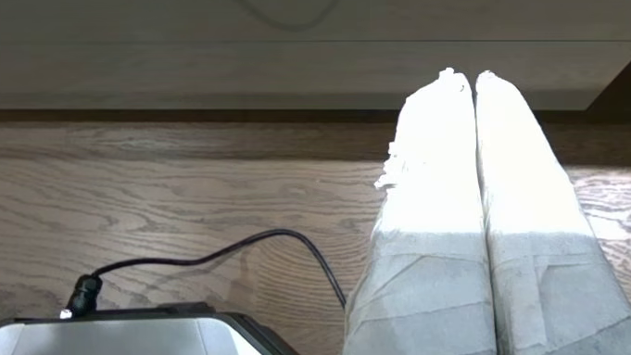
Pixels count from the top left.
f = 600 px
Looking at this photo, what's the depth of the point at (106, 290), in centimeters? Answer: roughly 92.4 centimeters
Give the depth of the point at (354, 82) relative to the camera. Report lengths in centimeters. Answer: roughly 66.6 centimeters
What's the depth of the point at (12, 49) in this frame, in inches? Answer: roughly 24.6 inches
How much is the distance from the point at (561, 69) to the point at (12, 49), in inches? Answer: roughly 21.4 inches
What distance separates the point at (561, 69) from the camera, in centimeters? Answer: roughly 57.5 centimeters
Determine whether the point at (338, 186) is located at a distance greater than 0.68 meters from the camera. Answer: yes
